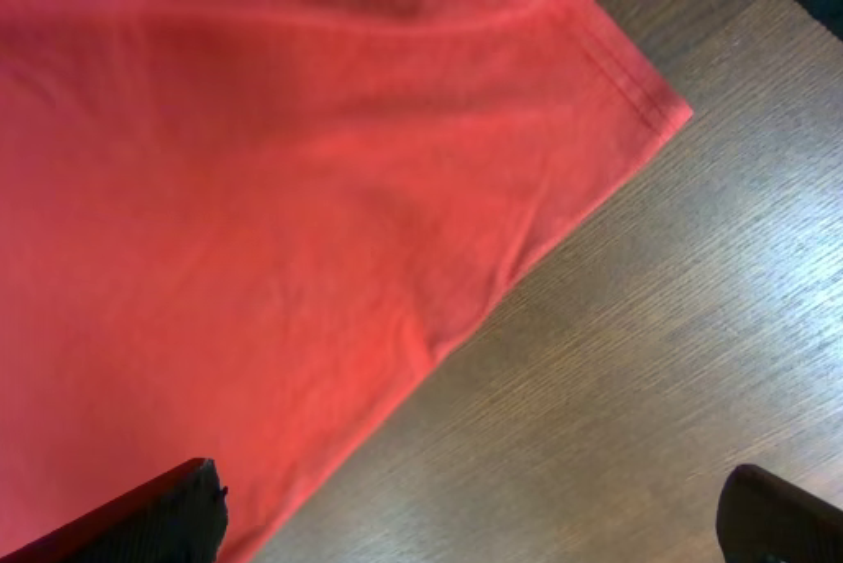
Q: Does a move to the right take the gripper toward the red fabric at [269, 181]?
A: No.
Q: If the gripper moves 0.08 m straight forward, do its fingertips undershoot the position level with the red fabric at [269, 181]?
A: Yes.
